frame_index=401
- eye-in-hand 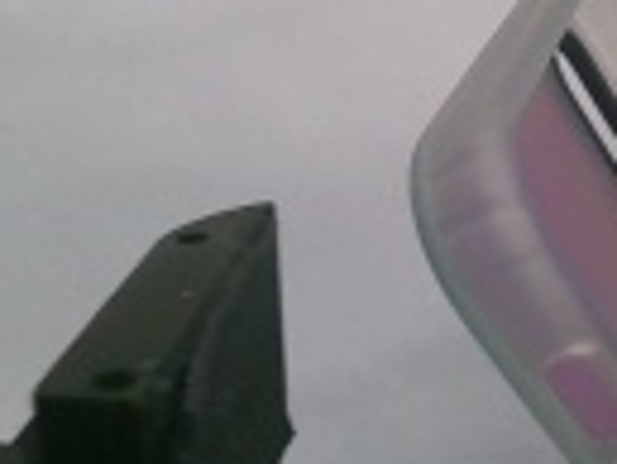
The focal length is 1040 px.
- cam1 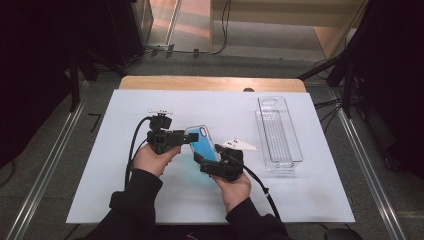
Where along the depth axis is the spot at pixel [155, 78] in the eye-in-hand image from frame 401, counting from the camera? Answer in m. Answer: I'd estimate 0.226 m.
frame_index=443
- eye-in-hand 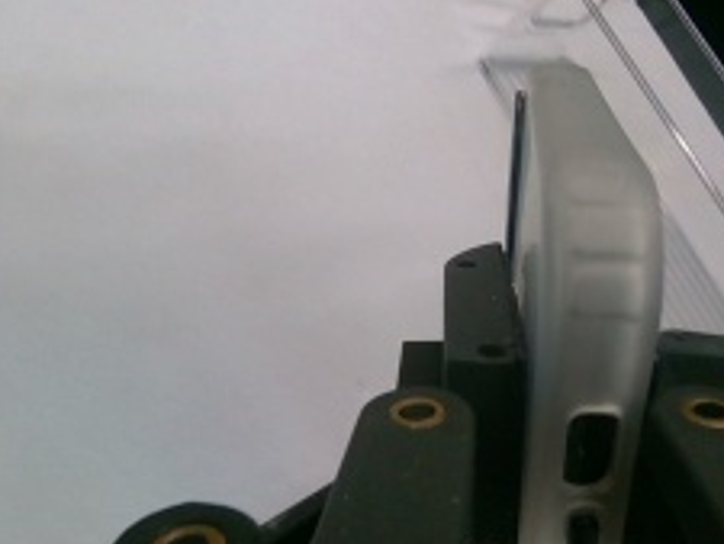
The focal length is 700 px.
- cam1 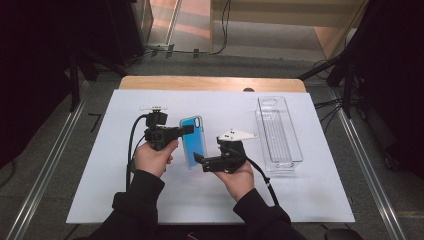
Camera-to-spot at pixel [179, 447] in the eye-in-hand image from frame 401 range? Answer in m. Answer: About 0.077 m from the camera.
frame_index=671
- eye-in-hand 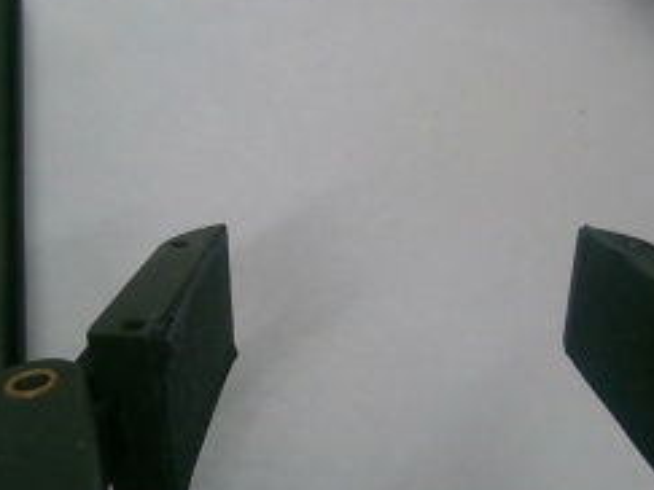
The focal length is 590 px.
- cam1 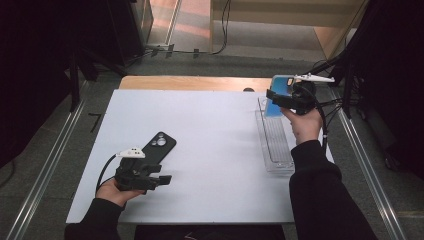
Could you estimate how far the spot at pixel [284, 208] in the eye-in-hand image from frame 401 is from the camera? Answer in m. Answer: That's 0.223 m.
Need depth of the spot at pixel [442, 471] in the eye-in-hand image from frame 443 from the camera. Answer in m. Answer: Maybe 0.066 m.
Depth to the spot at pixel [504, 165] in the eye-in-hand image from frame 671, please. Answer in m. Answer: 0.214 m, roughly.
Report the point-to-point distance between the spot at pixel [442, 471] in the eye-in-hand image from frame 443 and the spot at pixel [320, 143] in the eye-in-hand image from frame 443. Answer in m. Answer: Approximately 0.246 m.
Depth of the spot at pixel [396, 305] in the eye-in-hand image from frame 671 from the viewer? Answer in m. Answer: Around 0.169 m.
